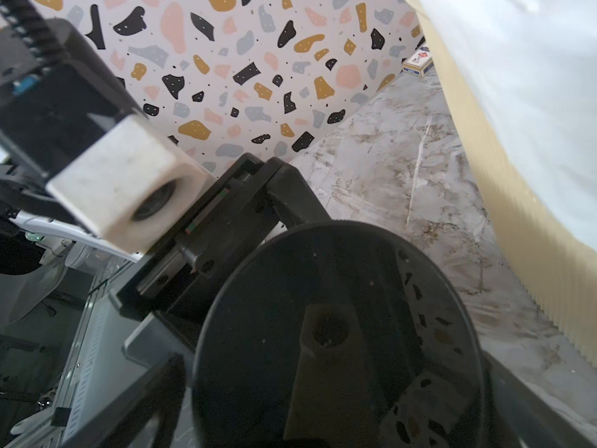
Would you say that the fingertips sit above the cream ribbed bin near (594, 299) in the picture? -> No.
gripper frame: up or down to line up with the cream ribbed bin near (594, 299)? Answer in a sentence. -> In the gripper's own frame, the vertical direction toward the cream ribbed bin near (594, 299) is down.
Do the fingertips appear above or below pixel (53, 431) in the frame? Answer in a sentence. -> In the frame, the fingertips are above pixel (53, 431).
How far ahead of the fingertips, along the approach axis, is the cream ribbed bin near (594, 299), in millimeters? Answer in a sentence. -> The gripper's remaining advance to be level with the cream ribbed bin near (594, 299) is 55 mm.
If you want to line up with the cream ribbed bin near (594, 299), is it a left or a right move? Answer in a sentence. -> To line up with the cream ribbed bin near (594, 299), the gripper must shift right.
